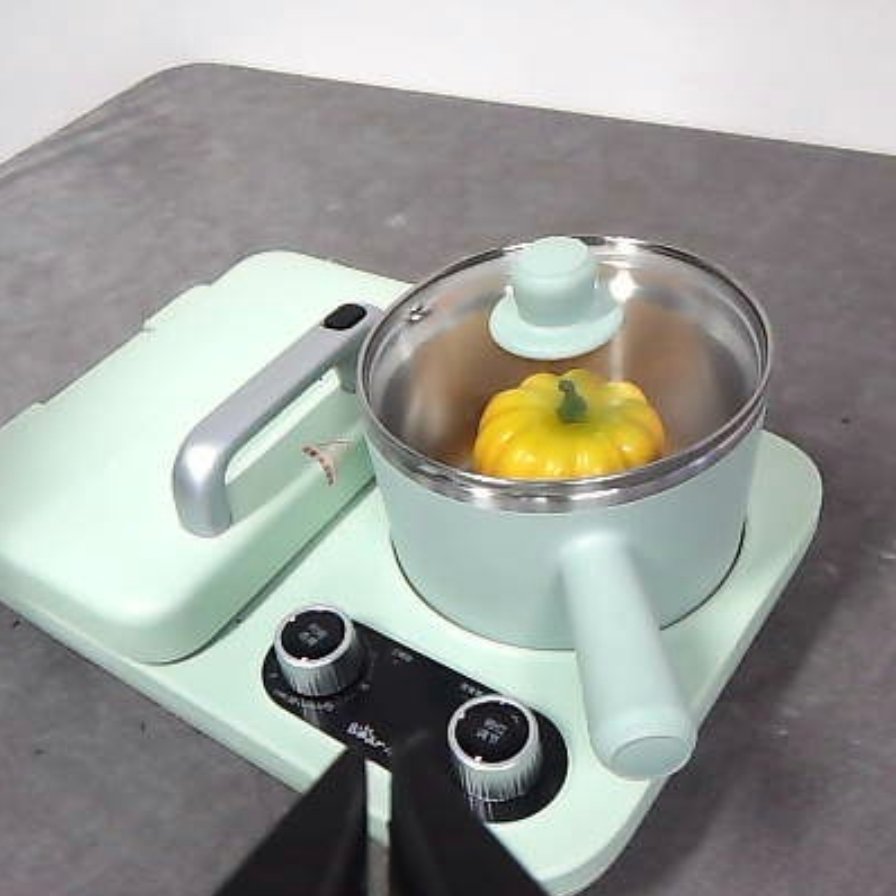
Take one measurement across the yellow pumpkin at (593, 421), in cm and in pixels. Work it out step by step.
True span ≈ 7.5 cm
Edge pixels: (477, 431), (659, 416)
Span in pixels = √((659 - 477)² + (431 - 416)²) = 183 px
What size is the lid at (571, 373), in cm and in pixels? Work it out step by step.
True span ≈ 15.3 cm
Edge pixels: (361, 373), (766, 373)
Span in pixels = 766 - 361 = 405 px
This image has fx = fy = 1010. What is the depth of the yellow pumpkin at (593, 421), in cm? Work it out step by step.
Distance = focal length · true span / span in pixels = 1010 · 7.5 / 183 = 41.4 cm
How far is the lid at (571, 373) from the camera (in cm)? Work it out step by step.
Distance = focal length · true span / span in pixels = 1010 · 15.3 / 405 = 38.2 cm
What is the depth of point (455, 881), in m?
0.088
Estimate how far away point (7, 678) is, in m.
0.516
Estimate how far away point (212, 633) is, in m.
0.433
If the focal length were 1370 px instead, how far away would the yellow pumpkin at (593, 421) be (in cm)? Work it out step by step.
Distance = focal length · true span / span in pixels = 1370 · 7.5 / 183 = 56.1 cm
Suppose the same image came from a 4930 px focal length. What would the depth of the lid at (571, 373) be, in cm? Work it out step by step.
Distance = focal length · true span / span in pixels = 4930 · 15.3 / 405 = 186.2 cm
